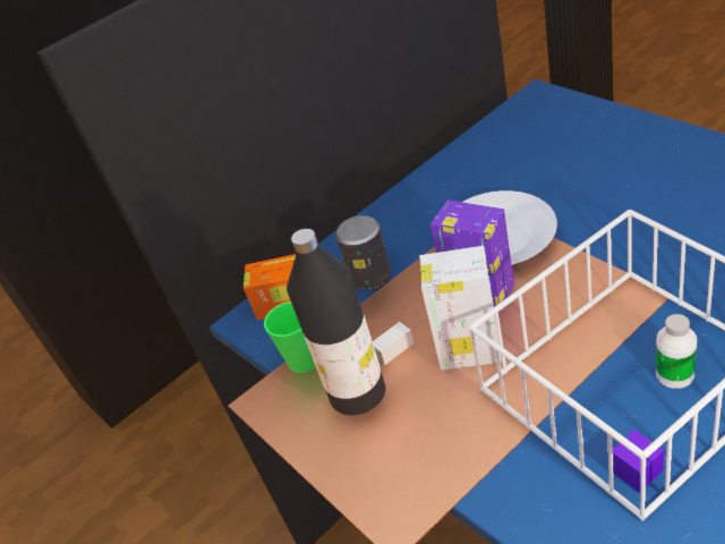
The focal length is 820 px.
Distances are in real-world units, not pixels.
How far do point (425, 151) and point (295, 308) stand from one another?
2.629ft

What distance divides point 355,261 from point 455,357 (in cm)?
25.5

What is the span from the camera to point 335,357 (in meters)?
1.13

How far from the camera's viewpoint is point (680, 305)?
122.8 centimetres

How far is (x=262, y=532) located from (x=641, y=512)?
1354mm

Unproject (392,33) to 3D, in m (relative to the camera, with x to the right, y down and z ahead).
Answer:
(0.058, -0.464, 1.598)

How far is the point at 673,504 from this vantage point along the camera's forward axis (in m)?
1.00

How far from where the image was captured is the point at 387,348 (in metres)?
1.26

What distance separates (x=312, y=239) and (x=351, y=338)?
16.1 cm

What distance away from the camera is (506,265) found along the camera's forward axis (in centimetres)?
129.4

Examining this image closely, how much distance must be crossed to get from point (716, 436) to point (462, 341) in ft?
1.20

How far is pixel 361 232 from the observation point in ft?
4.43

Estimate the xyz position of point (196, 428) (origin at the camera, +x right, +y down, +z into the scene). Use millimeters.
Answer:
(-489, 463, 2448)

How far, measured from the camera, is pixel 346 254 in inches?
53.74

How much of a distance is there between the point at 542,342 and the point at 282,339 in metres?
0.39

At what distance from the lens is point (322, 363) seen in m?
1.15

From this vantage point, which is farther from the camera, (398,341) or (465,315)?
(398,341)

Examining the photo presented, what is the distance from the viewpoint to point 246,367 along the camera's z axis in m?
1.67

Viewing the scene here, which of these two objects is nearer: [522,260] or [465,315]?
[465,315]

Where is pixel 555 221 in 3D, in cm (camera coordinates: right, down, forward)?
(33.2, -8.7, 140.1)
